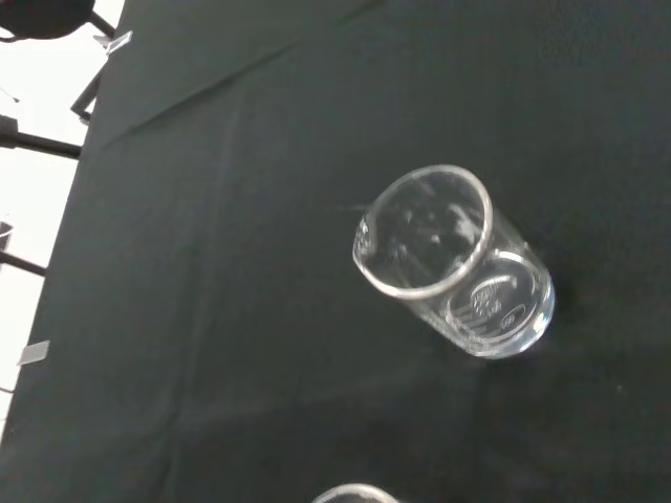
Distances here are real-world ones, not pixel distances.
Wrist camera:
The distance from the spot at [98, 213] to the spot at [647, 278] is 54.1 cm.
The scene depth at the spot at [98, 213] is 67.6 cm.
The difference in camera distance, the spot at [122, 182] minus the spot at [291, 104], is 11.1 cm.
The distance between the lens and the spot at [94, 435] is 51.9 cm.
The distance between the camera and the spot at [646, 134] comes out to 36.0 cm.
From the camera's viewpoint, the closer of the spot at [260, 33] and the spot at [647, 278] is the spot at [647, 278].
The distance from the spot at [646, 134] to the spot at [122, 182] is 50.9 cm.
